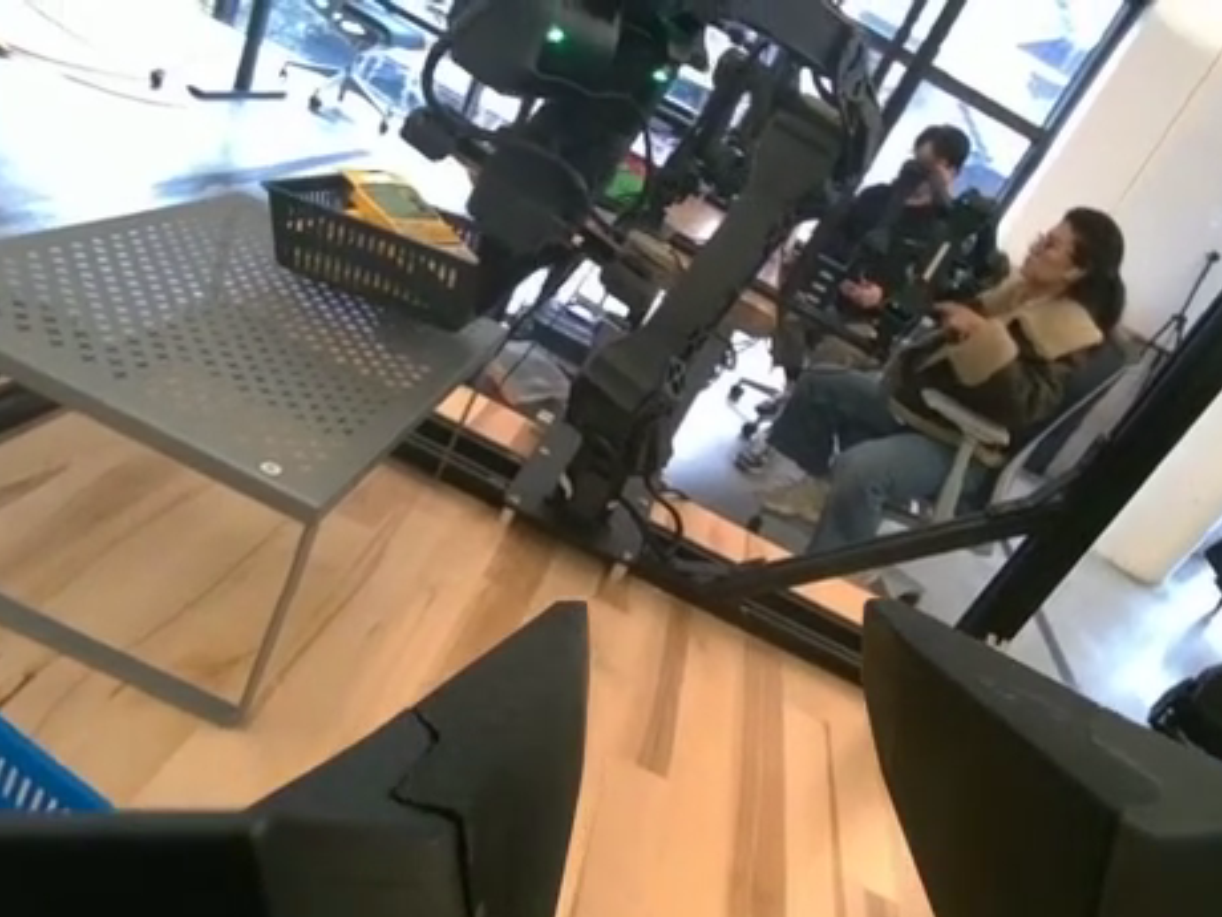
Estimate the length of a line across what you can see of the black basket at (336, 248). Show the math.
Real size ≈ 14.0 cm
Edge pixels: (272, 206), (475, 287)
Apparent size = √((475 − 272)² + (287 − 206)²) = 219 px
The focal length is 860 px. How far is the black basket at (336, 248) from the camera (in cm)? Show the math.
Distance from the camera = focal length × real size / apparent size = 860 × 14.0 / 219 = 55.0 cm
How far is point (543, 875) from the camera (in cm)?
8.1
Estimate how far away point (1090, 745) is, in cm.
6.7
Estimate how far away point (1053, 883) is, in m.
0.07
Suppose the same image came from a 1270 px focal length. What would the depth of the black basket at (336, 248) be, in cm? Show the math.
Distance from the camera = focal length × real size / apparent size = 1270 × 14.0 / 219 = 81.2 cm
